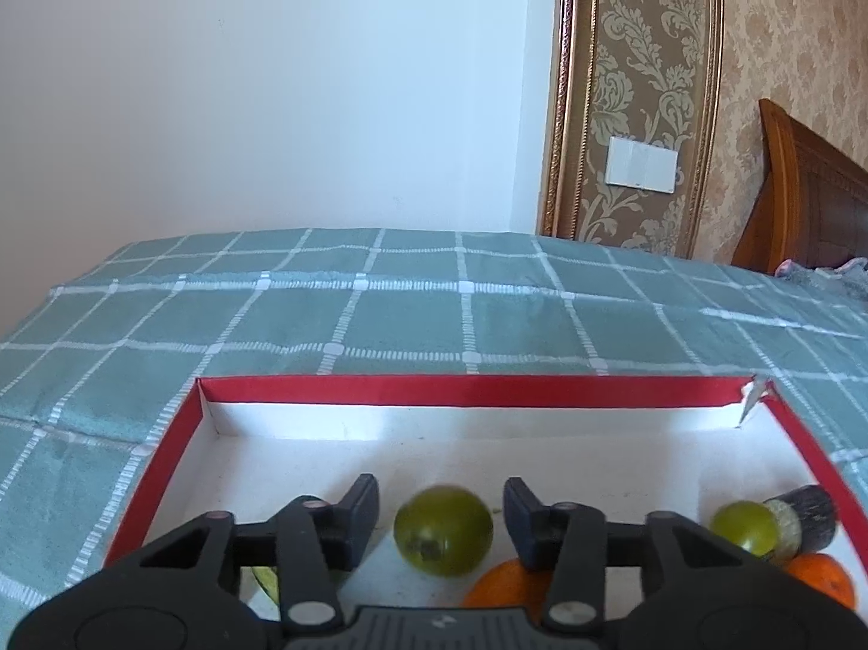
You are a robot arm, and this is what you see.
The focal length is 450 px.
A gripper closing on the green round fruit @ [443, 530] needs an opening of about 35 mm.
